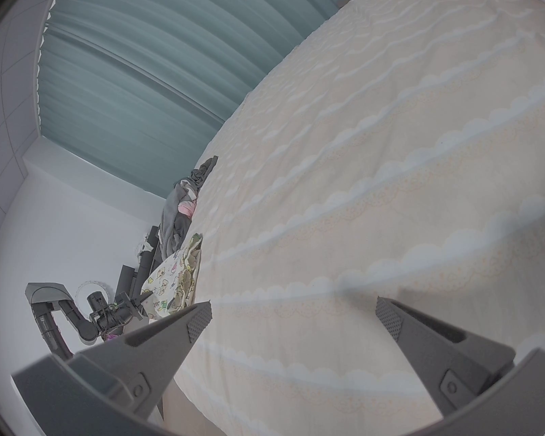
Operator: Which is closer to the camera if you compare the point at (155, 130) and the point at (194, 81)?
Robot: the point at (194, 81)
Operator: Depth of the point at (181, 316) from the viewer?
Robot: 7.0 centimetres
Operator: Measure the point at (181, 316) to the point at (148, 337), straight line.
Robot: 2.2 centimetres
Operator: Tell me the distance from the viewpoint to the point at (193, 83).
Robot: 117.9 centimetres
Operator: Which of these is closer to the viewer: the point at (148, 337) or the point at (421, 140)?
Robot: the point at (148, 337)
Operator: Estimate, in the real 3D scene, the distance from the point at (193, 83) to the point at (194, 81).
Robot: 2.7 centimetres
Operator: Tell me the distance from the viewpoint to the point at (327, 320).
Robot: 12.6 centimetres
